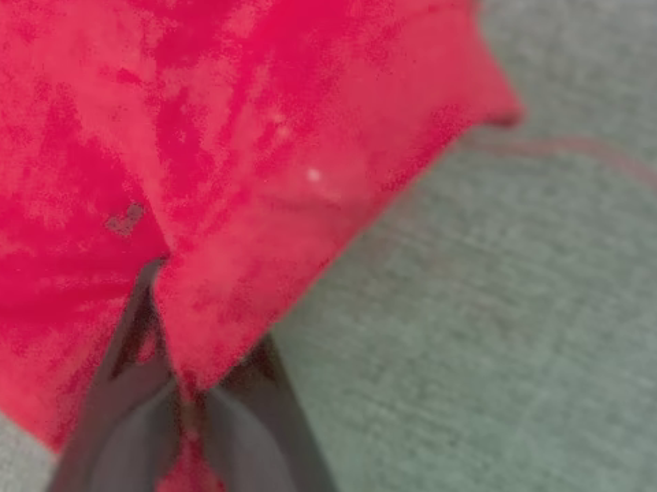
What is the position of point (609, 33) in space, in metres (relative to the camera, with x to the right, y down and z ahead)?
(0.037, -0.029, 0.099)

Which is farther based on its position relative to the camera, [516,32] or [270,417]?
[516,32]

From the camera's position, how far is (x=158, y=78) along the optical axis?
93 mm

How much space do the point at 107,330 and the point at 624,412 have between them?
0.244 ft

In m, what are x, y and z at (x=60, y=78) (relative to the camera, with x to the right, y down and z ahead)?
(-0.039, -0.025, 0.093)

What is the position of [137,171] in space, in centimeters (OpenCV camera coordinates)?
(-2.7, -1.1, 9.3)

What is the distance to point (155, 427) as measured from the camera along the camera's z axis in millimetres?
72

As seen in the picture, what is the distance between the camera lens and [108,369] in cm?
7.8

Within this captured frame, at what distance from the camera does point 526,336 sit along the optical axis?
0.334 ft

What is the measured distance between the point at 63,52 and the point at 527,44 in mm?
65

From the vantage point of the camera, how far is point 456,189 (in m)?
0.099

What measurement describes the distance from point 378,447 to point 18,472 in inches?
2.25

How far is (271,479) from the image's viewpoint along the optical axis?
6.7 cm

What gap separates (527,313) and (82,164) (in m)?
0.067

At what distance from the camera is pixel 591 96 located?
0.099 m

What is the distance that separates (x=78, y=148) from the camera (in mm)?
94

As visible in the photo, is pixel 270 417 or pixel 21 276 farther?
pixel 21 276

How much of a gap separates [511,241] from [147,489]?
0.199 feet

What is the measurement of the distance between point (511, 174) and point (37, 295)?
71mm

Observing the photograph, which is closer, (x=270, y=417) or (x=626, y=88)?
(x=270, y=417)

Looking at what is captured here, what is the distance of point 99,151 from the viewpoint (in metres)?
0.094
